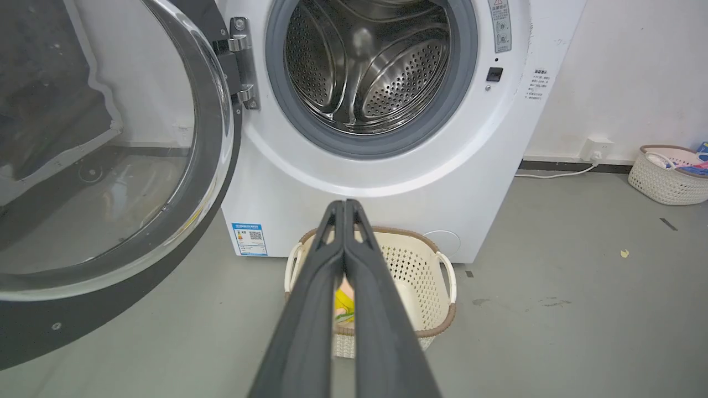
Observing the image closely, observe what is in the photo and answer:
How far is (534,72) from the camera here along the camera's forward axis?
41.4 cm

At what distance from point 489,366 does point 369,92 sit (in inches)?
28.60

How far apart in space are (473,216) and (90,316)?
2.139 ft

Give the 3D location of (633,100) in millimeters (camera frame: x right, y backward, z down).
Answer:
(1078, -955, -352)

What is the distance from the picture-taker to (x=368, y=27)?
2.276ft

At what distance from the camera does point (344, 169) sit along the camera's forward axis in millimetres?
548

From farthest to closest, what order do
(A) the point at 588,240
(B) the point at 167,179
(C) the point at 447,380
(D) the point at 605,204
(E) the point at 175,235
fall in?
(D) the point at 605,204 > (A) the point at 588,240 > (C) the point at 447,380 > (B) the point at 167,179 > (E) the point at 175,235

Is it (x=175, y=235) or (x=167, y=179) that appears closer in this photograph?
(x=175, y=235)

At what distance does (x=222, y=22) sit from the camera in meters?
0.36

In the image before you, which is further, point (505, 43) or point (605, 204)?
point (605, 204)

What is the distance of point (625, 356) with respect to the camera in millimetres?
527

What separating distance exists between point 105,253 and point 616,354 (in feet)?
3.00

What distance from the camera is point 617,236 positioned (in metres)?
0.82

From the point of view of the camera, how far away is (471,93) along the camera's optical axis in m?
0.46

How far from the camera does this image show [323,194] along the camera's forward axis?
56.4 centimetres

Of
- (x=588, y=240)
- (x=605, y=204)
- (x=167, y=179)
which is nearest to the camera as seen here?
(x=167, y=179)

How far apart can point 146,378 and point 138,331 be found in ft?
0.37

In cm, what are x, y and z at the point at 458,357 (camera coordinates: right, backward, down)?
(21.7, -53.1, 33.3)

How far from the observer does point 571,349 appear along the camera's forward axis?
1.781 ft

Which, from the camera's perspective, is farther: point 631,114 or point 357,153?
point 631,114

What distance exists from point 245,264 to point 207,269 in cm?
9.5

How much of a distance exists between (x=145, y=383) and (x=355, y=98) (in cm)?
82.3

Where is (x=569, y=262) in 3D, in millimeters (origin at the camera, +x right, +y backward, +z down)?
(620, -736, 199)
